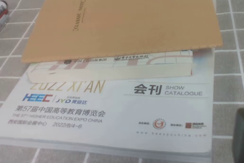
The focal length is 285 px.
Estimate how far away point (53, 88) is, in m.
0.296
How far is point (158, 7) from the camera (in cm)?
32.6
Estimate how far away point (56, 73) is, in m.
0.291
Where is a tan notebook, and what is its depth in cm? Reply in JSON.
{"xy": [128, 15], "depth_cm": 32.3}
